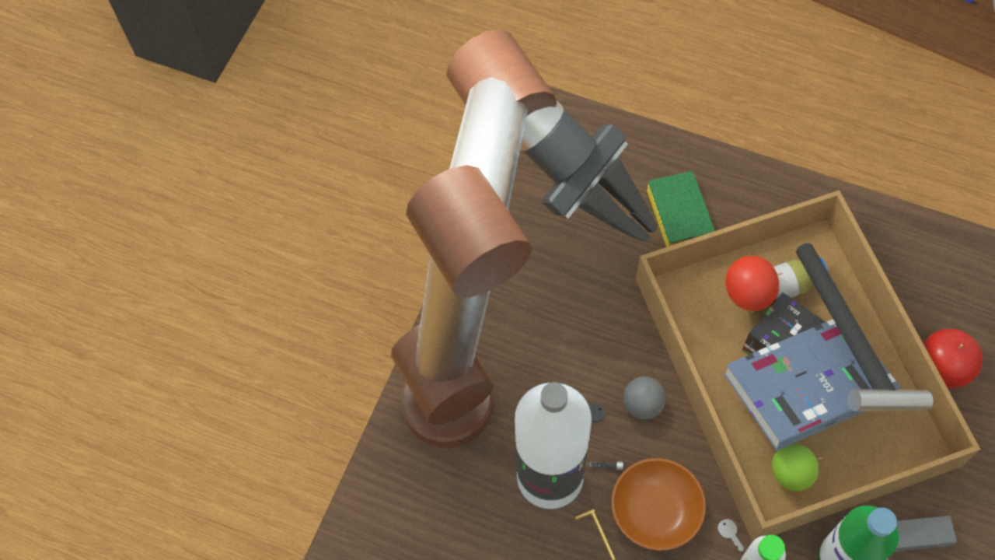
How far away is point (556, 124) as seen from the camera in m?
1.454

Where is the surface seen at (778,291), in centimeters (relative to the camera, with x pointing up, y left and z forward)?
(-1.5, -37.3, 163.3)

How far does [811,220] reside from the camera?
1764 millimetres

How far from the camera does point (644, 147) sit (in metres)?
1.843

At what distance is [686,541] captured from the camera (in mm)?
1557

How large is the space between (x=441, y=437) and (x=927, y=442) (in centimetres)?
64.5

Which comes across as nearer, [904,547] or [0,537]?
[904,547]

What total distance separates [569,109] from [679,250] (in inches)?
12.52

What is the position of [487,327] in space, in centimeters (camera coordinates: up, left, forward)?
(-6.7, 1.5, 172.3)

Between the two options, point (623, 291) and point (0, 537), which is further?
point (0, 537)

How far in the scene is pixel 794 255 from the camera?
1.757 meters

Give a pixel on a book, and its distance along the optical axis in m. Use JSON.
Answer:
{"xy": [800, 383], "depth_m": 1.583}

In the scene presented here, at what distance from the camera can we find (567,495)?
1568 millimetres

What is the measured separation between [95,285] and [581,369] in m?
1.523

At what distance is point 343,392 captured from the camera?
2.680m

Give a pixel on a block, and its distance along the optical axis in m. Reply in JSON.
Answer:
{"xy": [925, 533], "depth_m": 1.565}

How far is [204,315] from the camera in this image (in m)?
2.768

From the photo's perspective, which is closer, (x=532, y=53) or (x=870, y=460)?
(x=870, y=460)

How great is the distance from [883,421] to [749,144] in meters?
1.379
